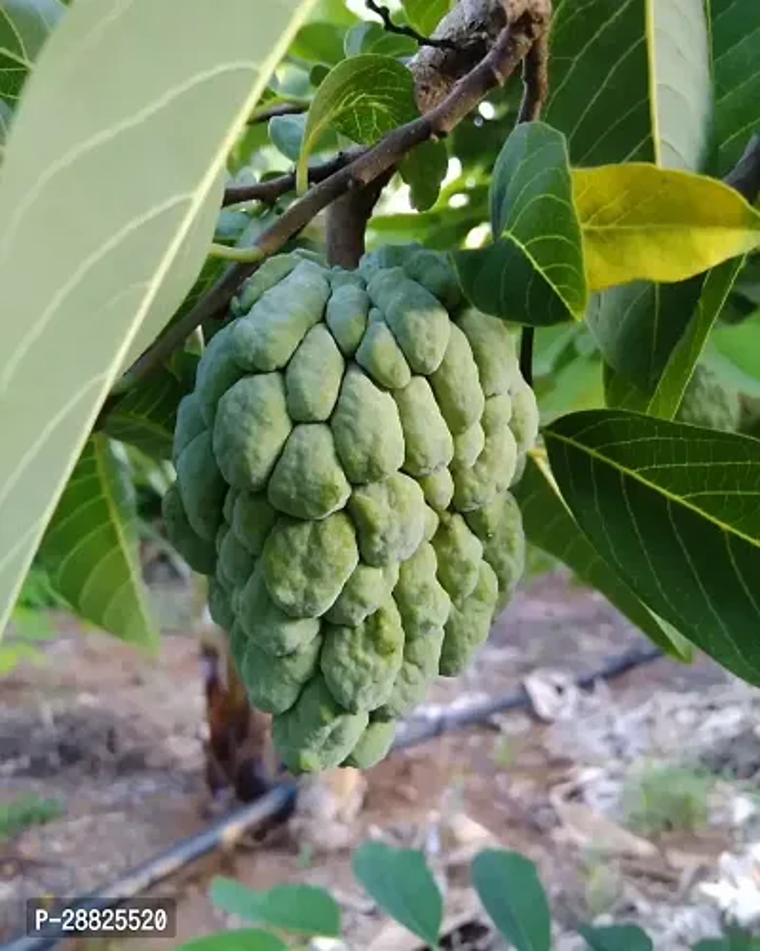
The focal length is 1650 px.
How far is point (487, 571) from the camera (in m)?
0.323
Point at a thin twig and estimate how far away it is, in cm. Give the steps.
Pixel: (356, 177)
Opposite edges: (128, 371), (546, 21)
Apparent size = sqrt((546 - 128)^2 + (371 - 21)^2) = 545 px
Real size: about 10.7 cm
Distance = focal length * real size / apparent size = 1650 * 10.7 / 545 = 32.4 cm
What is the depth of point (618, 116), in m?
0.337
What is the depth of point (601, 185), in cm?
28.7
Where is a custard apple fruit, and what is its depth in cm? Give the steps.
Pixel: (352, 493)
Opposite edges: (333, 763), (371, 253)
Apparent size = sqrt((371 - 333)^2 + (763 - 253)^2) = 511 px
Real size: about 9.4 cm
Distance = focal length * real size / apparent size = 1650 * 9.4 / 511 = 30.4 cm
